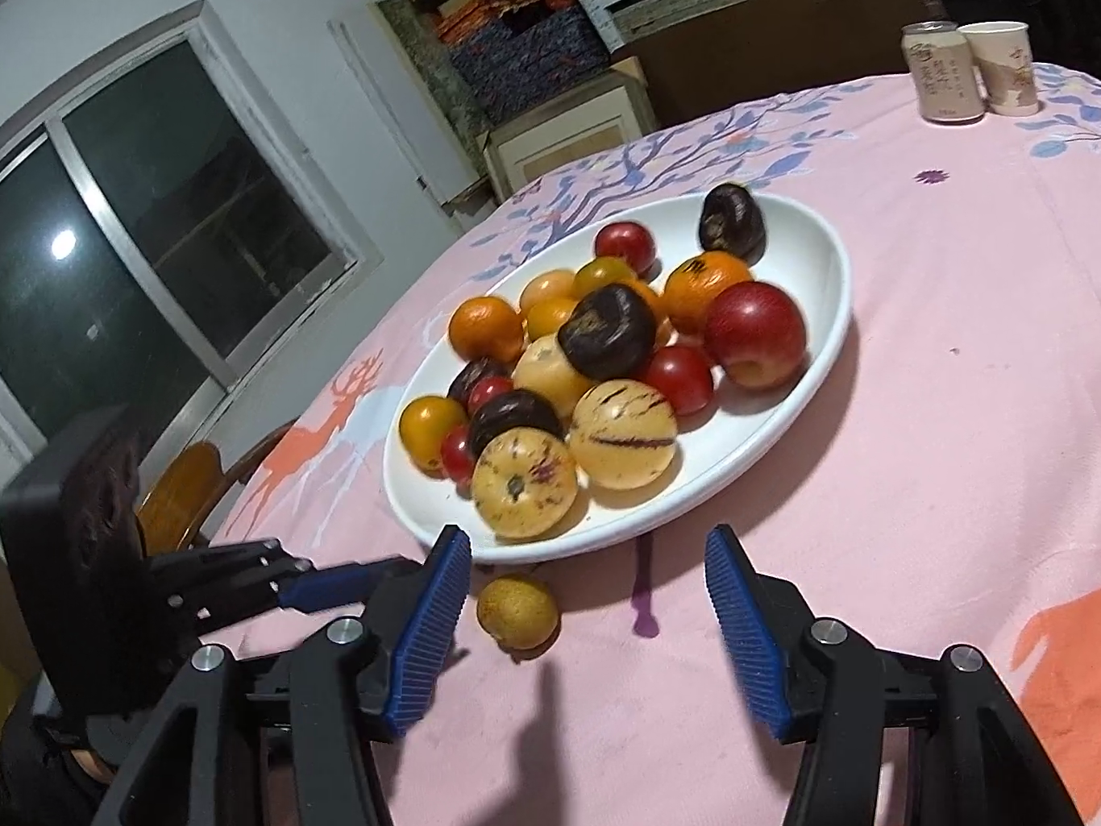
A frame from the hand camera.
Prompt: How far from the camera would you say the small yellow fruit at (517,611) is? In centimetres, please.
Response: It's 15.8 cm away.

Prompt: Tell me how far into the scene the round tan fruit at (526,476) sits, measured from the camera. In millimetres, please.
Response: Around 177 mm.

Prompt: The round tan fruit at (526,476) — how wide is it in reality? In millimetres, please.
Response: Just about 42 mm.

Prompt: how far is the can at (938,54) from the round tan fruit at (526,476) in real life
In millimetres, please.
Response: Best guess: 451 mm.

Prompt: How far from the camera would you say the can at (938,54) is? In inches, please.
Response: It's 9.9 in away.

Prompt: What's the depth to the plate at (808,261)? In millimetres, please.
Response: About 213 mm.

